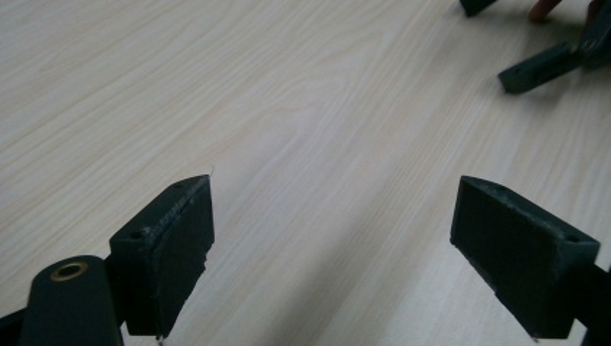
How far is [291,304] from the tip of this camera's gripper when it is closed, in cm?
7.4

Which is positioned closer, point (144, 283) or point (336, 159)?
point (144, 283)

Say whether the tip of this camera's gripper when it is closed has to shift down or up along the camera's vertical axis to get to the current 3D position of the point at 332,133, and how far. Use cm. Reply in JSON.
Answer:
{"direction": "up", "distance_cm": 3.4}

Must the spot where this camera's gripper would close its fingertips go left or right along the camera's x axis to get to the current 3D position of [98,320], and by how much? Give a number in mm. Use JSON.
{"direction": "left", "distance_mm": 42}

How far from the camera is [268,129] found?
21.1 centimetres

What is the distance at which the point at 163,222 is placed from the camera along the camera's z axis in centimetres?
7.0

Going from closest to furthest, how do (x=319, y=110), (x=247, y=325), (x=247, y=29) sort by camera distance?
(x=247, y=325) < (x=319, y=110) < (x=247, y=29)

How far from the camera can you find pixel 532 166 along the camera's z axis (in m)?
0.20

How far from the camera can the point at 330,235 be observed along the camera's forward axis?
17.4 centimetres

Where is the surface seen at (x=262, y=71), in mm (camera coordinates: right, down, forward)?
(-33, -78, 238)

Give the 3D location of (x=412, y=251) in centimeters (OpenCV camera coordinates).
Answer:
(5.8, 4.3, 17.0)

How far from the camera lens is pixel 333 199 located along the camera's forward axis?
0.18 metres

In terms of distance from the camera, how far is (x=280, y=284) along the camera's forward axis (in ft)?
0.53

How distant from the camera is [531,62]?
0.667 ft

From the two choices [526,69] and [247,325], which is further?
[526,69]

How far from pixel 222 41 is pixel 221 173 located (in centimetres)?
12.7

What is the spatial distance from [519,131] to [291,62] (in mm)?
170

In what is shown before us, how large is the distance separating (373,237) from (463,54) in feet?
0.58

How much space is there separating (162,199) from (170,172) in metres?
0.12

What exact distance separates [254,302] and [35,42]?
27.5 centimetres

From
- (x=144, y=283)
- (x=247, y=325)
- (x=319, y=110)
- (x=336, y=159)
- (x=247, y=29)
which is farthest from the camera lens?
(x=247, y=29)

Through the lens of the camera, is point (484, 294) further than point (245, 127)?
No

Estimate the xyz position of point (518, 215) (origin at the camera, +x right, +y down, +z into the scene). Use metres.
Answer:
(0.050, 0.010, 0.073)

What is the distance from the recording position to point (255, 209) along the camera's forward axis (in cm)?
18.1

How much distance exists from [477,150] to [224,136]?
16.7 centimetres

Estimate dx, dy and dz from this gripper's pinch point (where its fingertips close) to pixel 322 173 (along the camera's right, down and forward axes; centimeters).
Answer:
(0.1, -0.7, 8.0)

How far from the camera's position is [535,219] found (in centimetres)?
6.9
